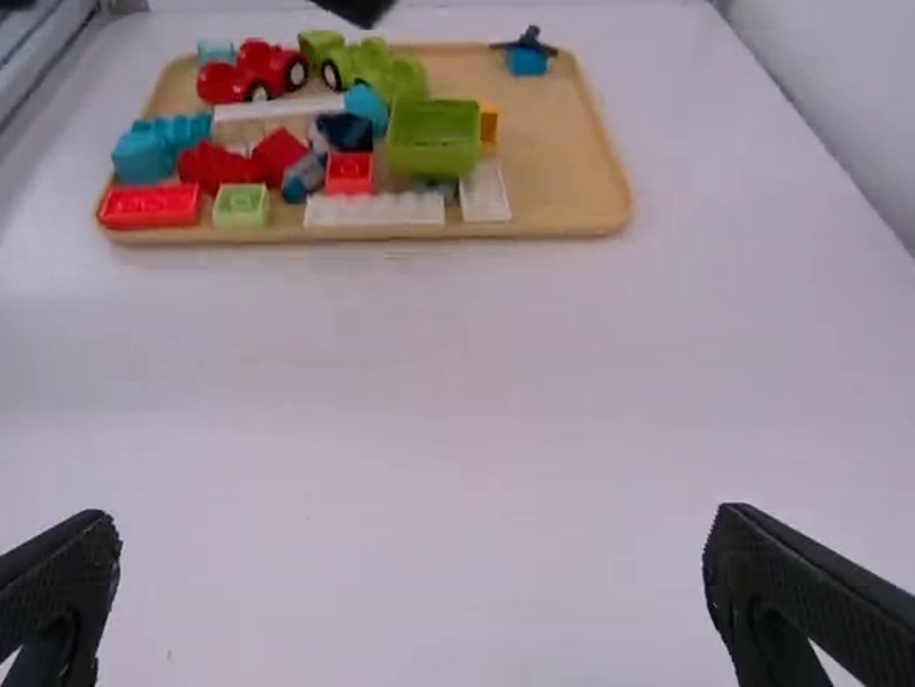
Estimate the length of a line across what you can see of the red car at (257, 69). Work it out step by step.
Actual span: about 9.6 cm
Endpoints: (197, 77), (307, 63)
Span in pixels = sqrt((307 - 197)^2 + (77 - 63)^2) = 111 px
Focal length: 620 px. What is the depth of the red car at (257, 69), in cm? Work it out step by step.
Distance = focal length * actual span / span in pixels = 620 * 9.6 / 111 = 53.6 cm
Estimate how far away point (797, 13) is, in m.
0.56
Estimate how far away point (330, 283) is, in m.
0.40
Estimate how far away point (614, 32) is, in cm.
63.6
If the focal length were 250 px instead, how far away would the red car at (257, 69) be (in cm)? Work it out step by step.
Distance = focal length * actual span / span in pixels = 250 * 9.6 / 111 = 21.6 cm
